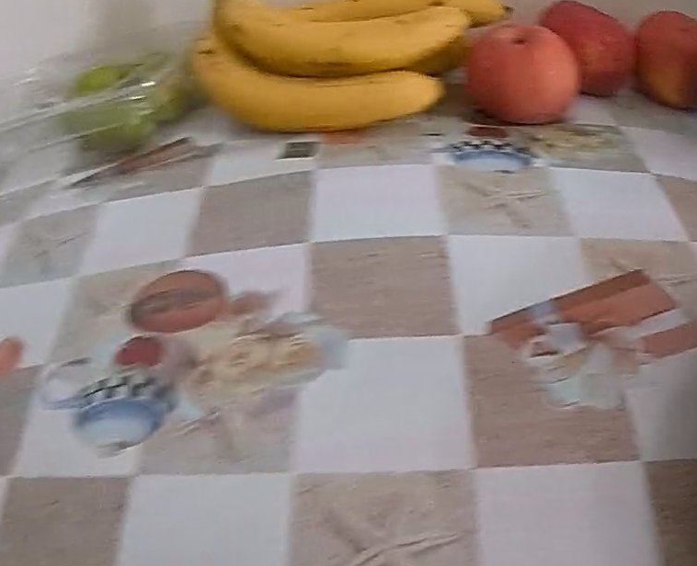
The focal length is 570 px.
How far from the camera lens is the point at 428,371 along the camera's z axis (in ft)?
0.733

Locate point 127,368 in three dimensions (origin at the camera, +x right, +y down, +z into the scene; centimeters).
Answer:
(-10.1, 3.6, 24.3)

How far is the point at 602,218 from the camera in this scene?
28.0 cm

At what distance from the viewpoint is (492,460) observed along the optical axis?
19.3 cm

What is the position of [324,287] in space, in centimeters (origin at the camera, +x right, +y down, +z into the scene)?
(-1.1, 0.2, 26.2)

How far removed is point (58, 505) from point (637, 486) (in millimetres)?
230

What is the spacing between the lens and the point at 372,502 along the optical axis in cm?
18.7

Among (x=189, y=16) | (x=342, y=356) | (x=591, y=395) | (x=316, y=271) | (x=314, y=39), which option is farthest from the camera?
(x=189, y=16)

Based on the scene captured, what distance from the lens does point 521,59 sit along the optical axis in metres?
0.320

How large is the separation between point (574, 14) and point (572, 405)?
0.306 m

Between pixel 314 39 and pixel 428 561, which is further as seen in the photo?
pixel 314 39

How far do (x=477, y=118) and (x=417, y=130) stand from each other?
0.144 ft

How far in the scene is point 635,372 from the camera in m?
0.213

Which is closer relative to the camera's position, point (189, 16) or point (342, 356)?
point (342, 356)

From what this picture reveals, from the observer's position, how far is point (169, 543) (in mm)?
182

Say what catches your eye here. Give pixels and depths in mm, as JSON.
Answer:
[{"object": "checked tablecloth", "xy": [226, 524], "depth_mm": 186}]

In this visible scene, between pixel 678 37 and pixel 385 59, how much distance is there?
223 mm

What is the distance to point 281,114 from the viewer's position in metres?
0.353
